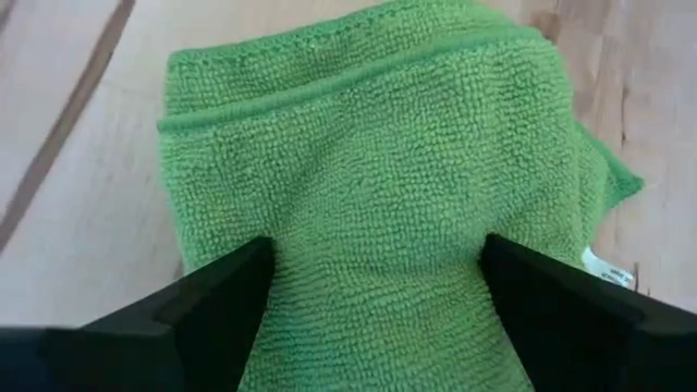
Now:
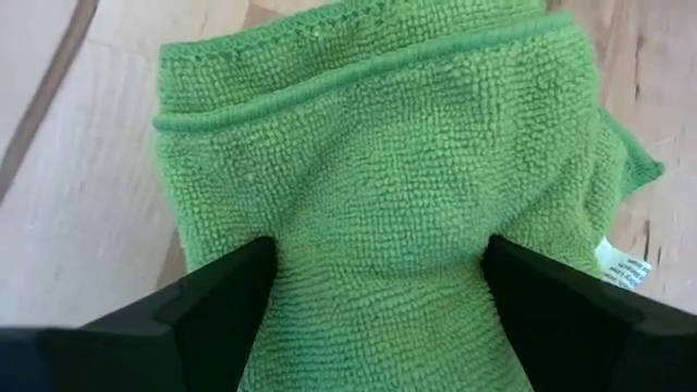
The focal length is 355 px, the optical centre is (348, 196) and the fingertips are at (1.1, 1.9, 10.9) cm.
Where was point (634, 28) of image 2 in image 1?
[619, 81]
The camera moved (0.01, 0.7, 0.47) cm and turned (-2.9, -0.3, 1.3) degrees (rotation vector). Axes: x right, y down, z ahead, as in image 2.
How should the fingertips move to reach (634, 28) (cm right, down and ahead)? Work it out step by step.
In image 1: (619, 81)
Lens distortion: small
With the camera's turn undone = (619, 81) rotated by (2.9, 0.3, -1.3) degrees = (624, 54)
Shift in y = 54 − 28 = 26 px
Pixels from centre = 54 − 196 = -142 px
Depth = (focal length × move down − pixels from centre × move ahead) / shift = (355 × 0.7 − (-142) × 0.47) / 26 = (248.5 − (-66.74)) / 26 = 315.24 / 26 = 12.1 cm
Right of the camera ≈ 9.9 cm
Down from the camera ≈ -5.8 cm
Offset = (right, down, depth) − fingertips = (9.9, -5.8, 12.1) − (1.1, 1.9, 10.9) = (8.8, -7.7, 1.2) cm
If I closed now, would that point be between the fingertips? no
